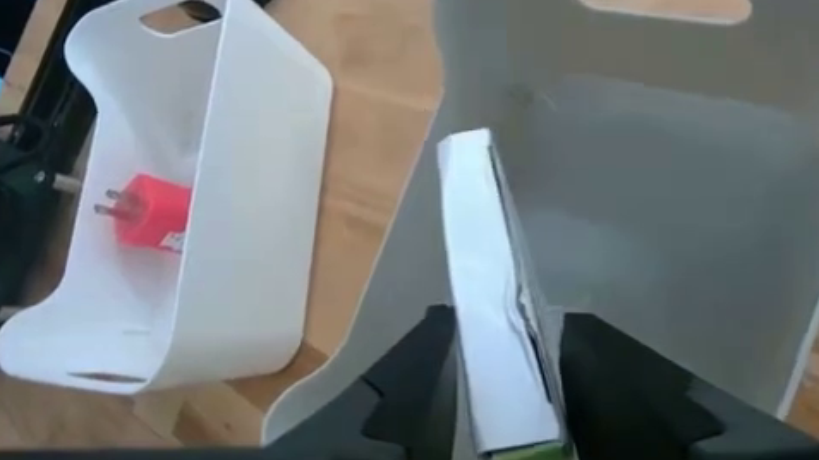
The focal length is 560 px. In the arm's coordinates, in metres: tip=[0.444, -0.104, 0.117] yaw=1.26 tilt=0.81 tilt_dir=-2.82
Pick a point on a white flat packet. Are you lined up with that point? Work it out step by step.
White flat packet: at (488, 292)
Spot straight below the gripper: (513, 326)
Error right in the image ≈ 0.001 m
Error up in the image ≈ 0.006 m
Image right, in the arm's axes = (cos(yaw), sin(yaw)) = (cos(1.26), sin(1.26)) = (0.306, 0.952)
Image up, in the arm's axes = (-sin(yaw), cos(yaw)) = (-0.952, 0.306)
Move = error right × image right + error up × image up = 0.001 × (0.306, 0.952) + 0.006 × (-0.952, 0.306) = (-0.005, 0.003) m
New position = tip + move = (0.444, -0.104) + (-0.005, 0.003) = (0.439, -0.101) m
Length of the move = √((-0.005)² + 0.003²) = 0.006 m
Lined up (within 0.02 m)? 0.006 < 0.02, so yes
